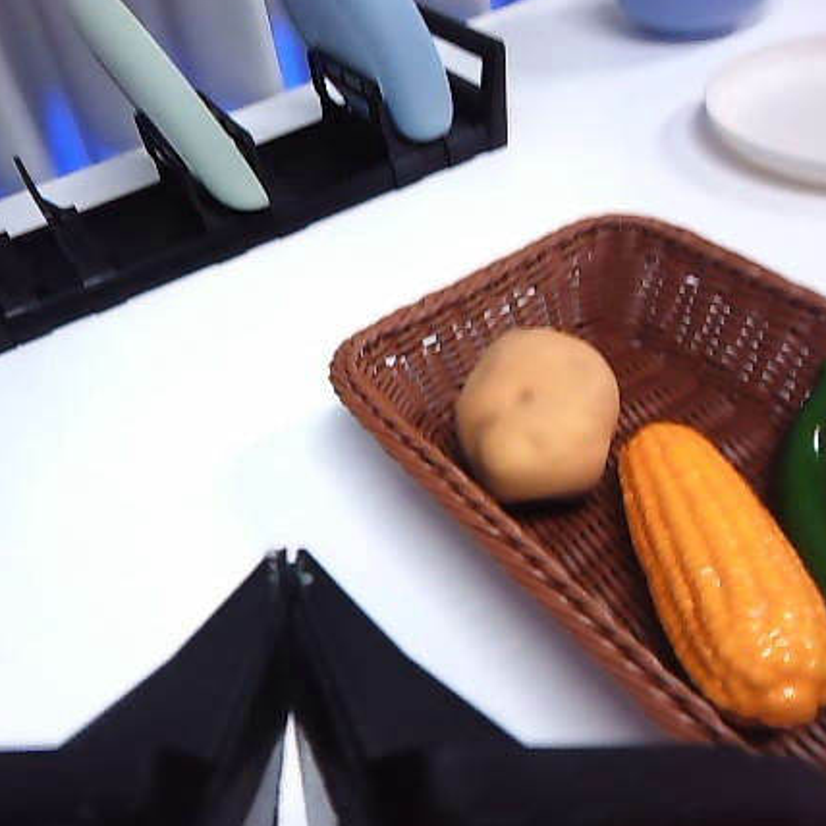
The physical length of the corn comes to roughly 12.7 centimeters.
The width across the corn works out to 4.9 centimeters.
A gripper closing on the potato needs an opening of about 6.5 centimeters.
